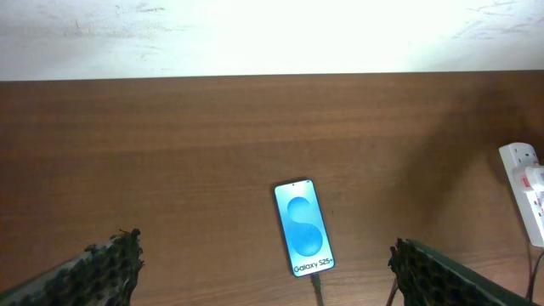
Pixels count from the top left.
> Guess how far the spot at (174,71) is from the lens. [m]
That's 0.534 m.
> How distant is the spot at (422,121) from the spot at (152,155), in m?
0.554 m
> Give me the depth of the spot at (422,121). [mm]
It's roughly 595 mm from the lens.
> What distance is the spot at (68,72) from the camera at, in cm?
Close to 49.9 cm.
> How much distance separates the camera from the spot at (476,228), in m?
Depth: 0.535 m.
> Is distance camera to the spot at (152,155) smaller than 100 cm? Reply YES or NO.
YES
